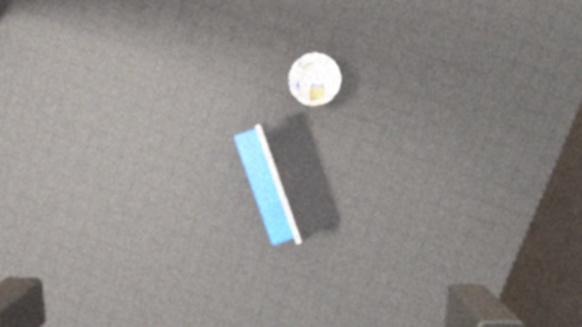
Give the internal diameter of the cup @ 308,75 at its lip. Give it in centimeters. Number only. 5
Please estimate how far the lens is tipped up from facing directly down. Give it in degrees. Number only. 6
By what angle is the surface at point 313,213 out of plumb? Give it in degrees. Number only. 34
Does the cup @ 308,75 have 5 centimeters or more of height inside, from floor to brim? No.
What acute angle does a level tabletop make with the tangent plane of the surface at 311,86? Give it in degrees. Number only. 1
